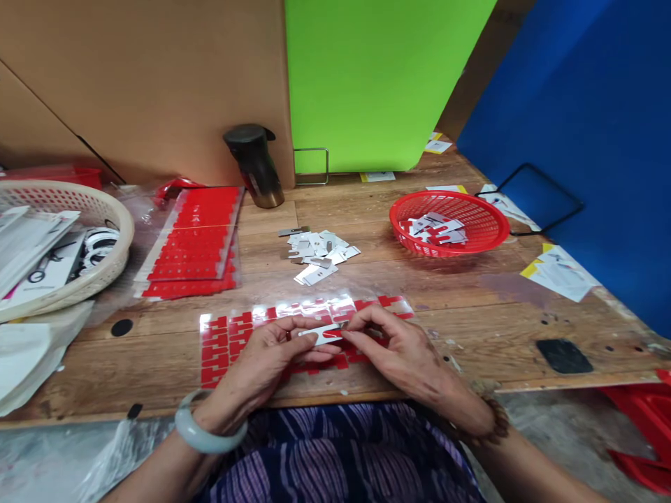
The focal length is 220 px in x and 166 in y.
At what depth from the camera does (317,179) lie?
1.776ft

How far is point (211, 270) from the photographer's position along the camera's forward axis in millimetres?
358

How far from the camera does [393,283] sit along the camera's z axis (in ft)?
1.240

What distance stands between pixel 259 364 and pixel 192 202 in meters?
0.492

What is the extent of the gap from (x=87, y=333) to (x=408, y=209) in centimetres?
62.5

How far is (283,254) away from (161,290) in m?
0.229

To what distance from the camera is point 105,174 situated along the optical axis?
42.2 cm

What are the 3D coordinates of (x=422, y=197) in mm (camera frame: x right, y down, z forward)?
(156, -132, 434)

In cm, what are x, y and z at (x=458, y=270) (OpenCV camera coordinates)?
(20.1, 4.2, 40.3)

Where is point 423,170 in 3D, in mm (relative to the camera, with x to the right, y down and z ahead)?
(213, -266, 584)

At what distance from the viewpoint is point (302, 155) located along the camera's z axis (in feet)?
1.723

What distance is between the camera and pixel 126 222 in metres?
0.316

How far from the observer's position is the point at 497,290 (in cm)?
38.2

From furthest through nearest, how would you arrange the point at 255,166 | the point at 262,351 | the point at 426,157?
the point at 426,157, the point at 255,166, the point at 262,351

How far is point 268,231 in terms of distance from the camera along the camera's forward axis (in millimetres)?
433

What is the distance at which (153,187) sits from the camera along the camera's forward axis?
496 mm

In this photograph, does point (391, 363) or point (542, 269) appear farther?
point (542, 269)

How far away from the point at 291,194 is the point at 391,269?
321 millimetres

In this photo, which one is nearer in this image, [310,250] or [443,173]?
[310,250]

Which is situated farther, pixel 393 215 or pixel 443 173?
pixel 443 173

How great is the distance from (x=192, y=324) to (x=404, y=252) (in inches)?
15.43

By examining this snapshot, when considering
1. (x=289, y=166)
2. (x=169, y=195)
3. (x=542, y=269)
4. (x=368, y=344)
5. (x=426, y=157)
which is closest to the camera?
(x=368, y=344)

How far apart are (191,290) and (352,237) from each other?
1.044ft
